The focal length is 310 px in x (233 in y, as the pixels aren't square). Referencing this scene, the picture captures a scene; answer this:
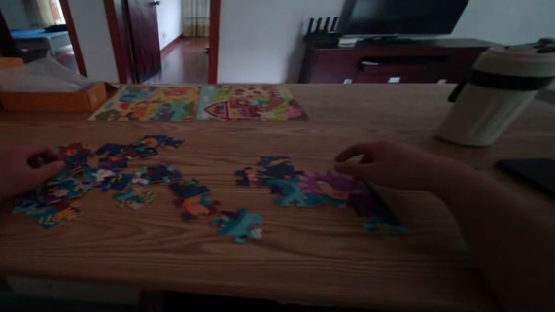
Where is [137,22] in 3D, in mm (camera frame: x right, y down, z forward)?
(-1296, -1702, 2675)

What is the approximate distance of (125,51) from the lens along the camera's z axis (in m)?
2.559

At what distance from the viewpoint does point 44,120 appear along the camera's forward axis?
547 mm

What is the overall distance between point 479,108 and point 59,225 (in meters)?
0.648

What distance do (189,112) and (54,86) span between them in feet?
0.997

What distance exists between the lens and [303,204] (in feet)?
1.373

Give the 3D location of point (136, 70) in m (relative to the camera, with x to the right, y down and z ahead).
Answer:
(-1.399, -1.174, 2.867)

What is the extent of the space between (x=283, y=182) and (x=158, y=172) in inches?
7.10

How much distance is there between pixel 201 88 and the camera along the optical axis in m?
0.848

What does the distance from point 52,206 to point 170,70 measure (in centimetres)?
551.9

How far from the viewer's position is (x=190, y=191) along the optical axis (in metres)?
0.402

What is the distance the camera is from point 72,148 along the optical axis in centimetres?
45.2

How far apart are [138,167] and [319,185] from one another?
26.2 cm

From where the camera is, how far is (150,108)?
0.662 metres

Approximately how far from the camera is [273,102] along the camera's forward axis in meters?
0.778

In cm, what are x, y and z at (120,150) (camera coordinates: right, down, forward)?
(-26.1, -1.2, 47.2)

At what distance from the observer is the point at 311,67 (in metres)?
2.712

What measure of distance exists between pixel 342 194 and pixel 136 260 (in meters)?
0.281
